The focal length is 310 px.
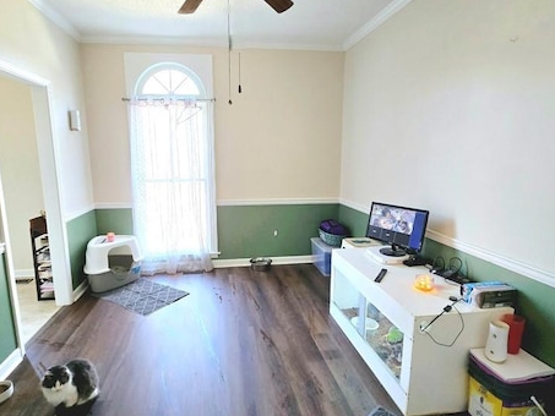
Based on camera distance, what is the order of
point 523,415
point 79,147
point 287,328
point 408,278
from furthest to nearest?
point 79,147, point 287,328, point 408,278, point 523,415

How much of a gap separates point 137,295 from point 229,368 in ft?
5.12

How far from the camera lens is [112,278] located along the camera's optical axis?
3.23 meters

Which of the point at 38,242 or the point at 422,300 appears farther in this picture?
the point at 38,242

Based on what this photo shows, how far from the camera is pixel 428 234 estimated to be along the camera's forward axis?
2648 mm

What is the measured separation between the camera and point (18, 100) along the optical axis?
3.17m

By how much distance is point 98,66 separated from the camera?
11.1ft

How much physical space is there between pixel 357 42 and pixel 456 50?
1641 mm

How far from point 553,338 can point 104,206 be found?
409 centimetres

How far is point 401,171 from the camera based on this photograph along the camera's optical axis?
292 cm

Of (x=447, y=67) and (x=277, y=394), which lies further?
(x=447, y=67)

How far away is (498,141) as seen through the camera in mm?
2001

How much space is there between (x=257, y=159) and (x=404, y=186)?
5.93ft

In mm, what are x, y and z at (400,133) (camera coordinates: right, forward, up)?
(1081, 2916, 669)

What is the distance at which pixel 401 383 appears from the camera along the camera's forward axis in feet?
6.24

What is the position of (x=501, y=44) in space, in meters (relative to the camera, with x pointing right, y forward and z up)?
(1.29, 1.95, 0.95)

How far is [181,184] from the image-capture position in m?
3.72

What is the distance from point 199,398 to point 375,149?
2752 mm

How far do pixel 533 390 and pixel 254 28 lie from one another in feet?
11.7

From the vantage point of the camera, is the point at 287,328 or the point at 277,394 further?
the point at 287,328

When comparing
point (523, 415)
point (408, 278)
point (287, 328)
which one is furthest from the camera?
point (287, 328)

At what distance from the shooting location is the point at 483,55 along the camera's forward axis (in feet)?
6.80

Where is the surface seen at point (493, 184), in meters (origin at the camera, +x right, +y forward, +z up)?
(1.31, 2.05, 0.15)
